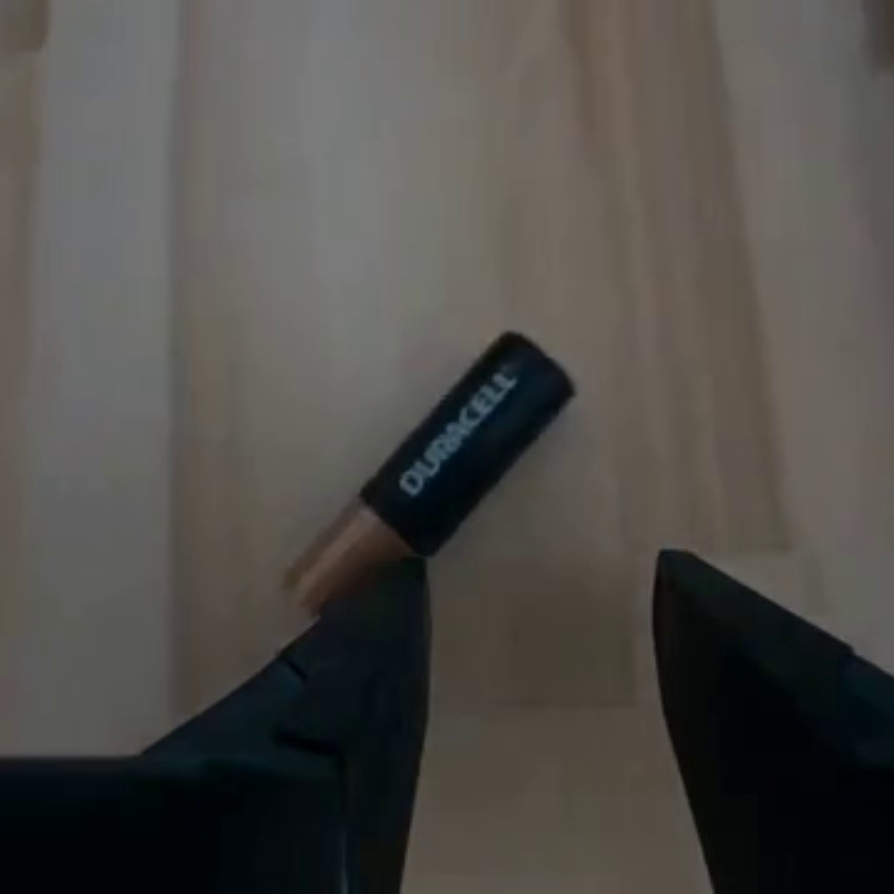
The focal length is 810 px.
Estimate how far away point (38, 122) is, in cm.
13.7
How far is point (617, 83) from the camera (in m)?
0.134
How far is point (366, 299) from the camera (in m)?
0.128
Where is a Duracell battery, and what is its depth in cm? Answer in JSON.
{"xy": [458, 450], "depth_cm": 11.3}
